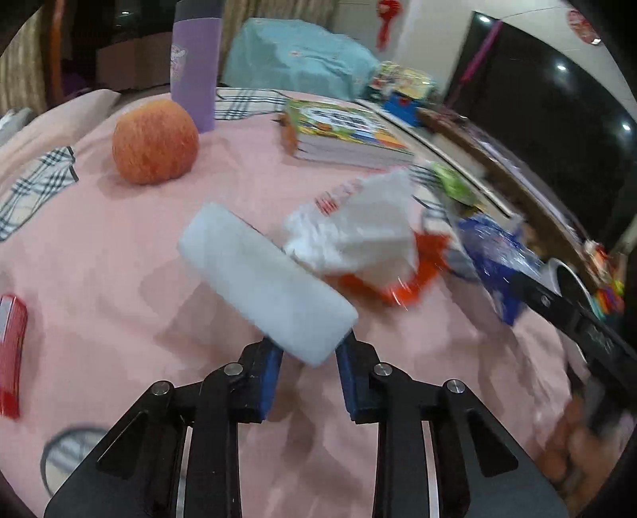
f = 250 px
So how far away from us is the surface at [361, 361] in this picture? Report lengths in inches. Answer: 3.4 inches
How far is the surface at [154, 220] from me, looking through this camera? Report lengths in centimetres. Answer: 16.7 centimetres
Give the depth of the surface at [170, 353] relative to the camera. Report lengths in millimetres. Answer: 113 millimetres
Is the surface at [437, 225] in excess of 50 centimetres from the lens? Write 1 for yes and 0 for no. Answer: 0
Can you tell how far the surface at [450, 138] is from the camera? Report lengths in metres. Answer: 0.917 metres
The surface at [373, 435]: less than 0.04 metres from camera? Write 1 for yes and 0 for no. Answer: 0
